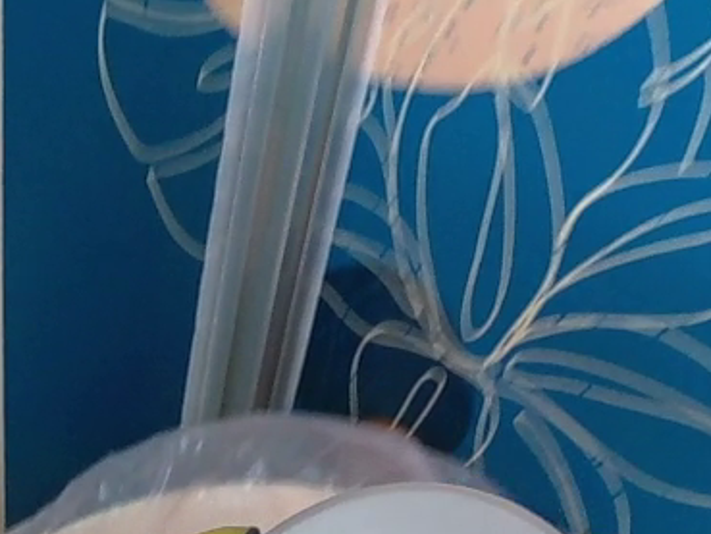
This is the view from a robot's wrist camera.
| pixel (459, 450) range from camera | 35.5 centimetres |
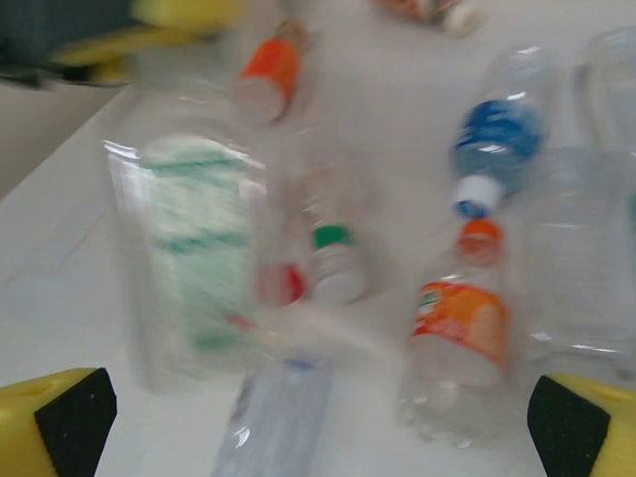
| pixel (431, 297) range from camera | 26.7 centimetres |
